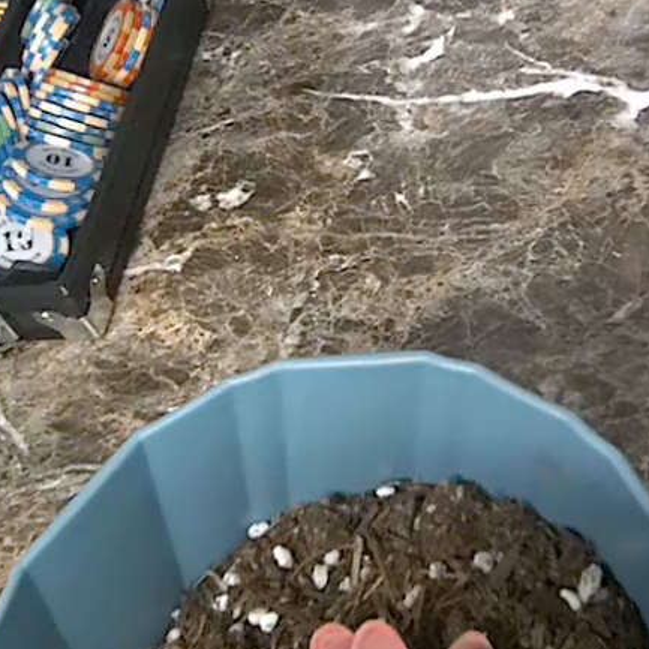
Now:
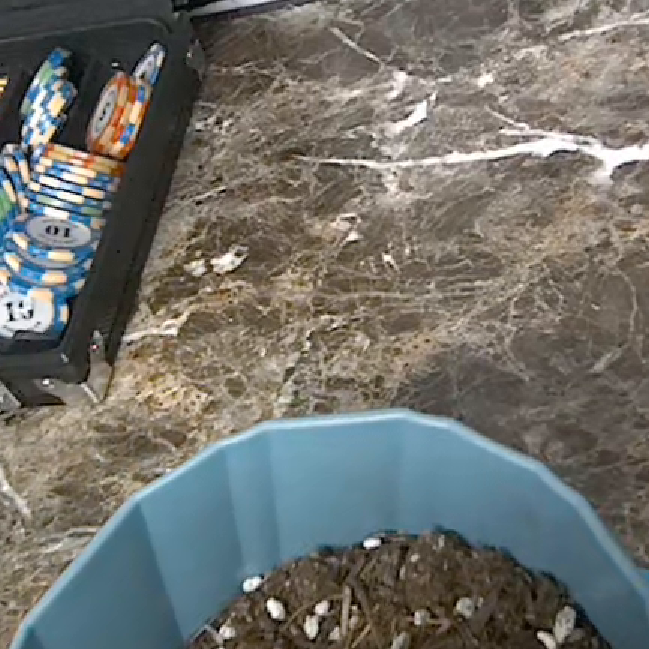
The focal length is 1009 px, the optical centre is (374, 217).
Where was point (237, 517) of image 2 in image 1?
[244, 460]
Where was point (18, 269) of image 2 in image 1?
[17, 197]
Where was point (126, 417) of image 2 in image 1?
[127, 353]
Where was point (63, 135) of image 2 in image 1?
[65, 61]
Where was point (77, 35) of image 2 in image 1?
out of view
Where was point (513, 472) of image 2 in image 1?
[542, 422]
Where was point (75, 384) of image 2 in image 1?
[75, 318]
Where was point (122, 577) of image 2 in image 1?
[121, 519]
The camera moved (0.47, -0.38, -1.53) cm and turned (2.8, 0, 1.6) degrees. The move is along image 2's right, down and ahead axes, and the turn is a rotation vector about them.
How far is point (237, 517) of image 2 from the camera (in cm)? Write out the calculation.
Same point in image 1: (244, 460)
Lens distortion: small, but non-square pixels can throw off triangulation
Estimated depth ≈ 23.8 cm
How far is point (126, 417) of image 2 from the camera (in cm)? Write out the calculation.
Same point in image 1: (127, 353)
Lens distortion: small, but non-square pixels can throw off triangulation
Estimated depth ≈ 39.6 cm
